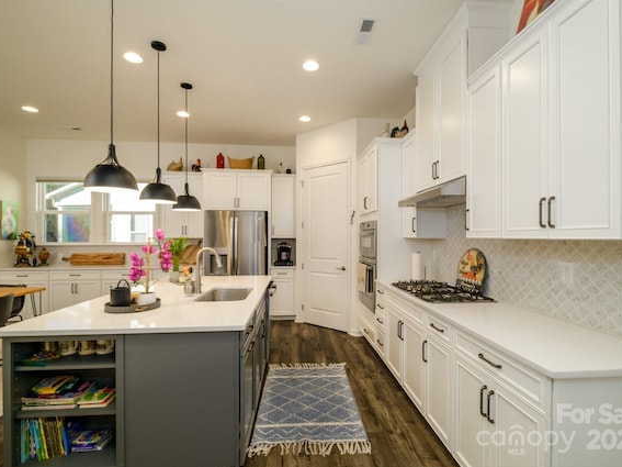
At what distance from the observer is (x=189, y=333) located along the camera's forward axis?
1697 mm

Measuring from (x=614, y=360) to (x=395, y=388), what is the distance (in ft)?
6.10

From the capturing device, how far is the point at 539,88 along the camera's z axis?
147cm

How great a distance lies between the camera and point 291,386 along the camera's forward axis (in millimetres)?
2794

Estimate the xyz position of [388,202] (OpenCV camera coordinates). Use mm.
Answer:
(872, -342, 3445)

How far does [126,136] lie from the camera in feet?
16.8

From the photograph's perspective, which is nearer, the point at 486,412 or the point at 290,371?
the point at 486,412

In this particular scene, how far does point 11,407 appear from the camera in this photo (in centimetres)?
165

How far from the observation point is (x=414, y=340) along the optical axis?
2352 millimetres

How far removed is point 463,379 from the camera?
167 centimetres

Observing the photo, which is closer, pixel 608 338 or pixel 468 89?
pixel 608 338

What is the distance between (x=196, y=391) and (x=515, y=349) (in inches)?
61.9

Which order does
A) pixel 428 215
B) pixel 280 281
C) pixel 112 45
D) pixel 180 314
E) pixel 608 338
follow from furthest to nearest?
pixel 280 281 > pixel 428 215 > pixel 112 45 > pixel 180 314 > pixel 608 338

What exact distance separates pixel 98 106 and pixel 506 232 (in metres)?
4.61

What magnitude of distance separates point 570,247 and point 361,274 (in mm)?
2370

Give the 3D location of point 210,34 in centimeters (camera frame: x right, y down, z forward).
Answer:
(-81, -159, 252)

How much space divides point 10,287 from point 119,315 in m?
3.16

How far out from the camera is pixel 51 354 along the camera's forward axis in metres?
1.74

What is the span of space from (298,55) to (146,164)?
3804 millimetres

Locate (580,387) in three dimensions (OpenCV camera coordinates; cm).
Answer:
(99, 57, 111)

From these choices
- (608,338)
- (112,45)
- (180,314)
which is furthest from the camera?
(112,45)

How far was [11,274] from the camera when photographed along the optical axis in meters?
4.83

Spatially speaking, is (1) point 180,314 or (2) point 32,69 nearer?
(1) point 180,314
